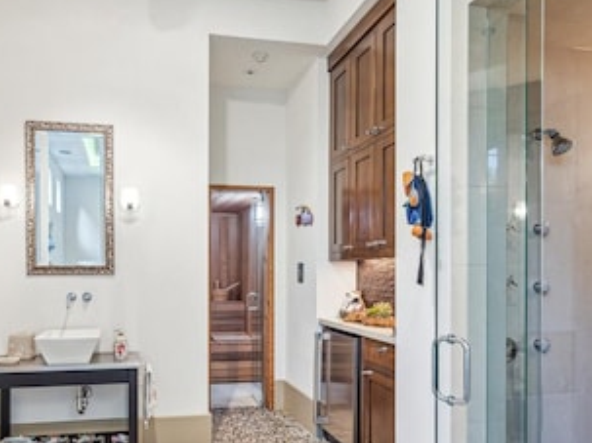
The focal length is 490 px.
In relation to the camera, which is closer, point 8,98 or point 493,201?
point 493,201

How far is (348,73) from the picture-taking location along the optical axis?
12.8ft

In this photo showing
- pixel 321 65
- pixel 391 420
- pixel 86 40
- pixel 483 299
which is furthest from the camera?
pixel 321 65

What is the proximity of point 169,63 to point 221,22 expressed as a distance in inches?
20.4

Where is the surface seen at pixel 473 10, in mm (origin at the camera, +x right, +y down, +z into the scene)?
(771, -940, 2477)

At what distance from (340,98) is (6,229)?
271 cm

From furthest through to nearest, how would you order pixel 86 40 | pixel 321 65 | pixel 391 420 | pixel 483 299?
pixel 321 65
pixel 86 40
pixel 391 420
pixel 483 299

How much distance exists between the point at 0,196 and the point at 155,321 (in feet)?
4.62

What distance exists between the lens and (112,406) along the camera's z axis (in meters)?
3.29

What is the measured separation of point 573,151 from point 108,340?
3143mm

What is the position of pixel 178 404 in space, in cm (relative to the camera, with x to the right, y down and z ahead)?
(-90, 139, 344)

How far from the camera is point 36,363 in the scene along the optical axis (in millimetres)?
2872

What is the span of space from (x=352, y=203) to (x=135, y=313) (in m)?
1.80

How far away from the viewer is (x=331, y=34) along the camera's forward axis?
158 inches

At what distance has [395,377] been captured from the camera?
2.92m

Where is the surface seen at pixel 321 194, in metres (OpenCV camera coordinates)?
(0.17, -0.21, 4.21)

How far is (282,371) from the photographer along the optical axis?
4.65 metres

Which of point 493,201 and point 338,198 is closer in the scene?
point 493,201

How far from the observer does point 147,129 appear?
356cm

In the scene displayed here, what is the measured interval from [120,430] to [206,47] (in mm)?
2931

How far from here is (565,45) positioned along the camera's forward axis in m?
3.00

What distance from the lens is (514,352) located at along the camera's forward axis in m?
2.27

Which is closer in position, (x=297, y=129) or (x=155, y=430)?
(x=155, y=430)
